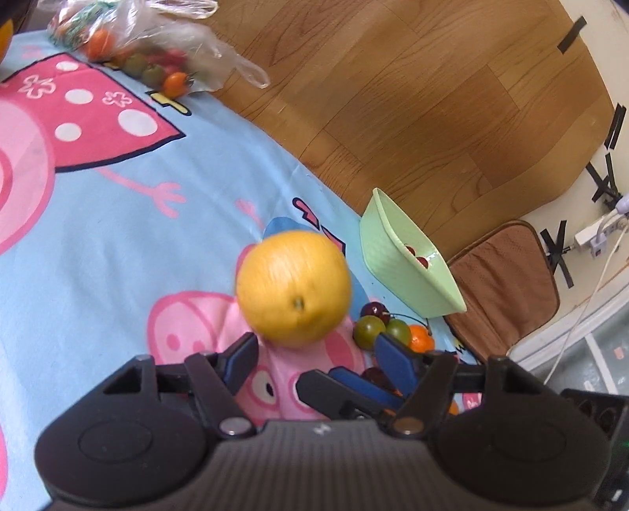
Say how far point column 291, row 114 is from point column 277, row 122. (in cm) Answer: Roughly 2.6 cm in a straight line.
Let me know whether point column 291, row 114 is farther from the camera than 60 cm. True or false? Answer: false
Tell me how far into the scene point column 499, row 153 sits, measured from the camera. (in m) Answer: Somewhere near 0.372 m.
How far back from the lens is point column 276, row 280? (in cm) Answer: Roughly 14.2 cm from the viewpoint.
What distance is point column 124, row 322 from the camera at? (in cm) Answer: Maybe 11.2 cm.
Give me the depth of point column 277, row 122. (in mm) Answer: The camera is 388 mm from point column 277, row 122.
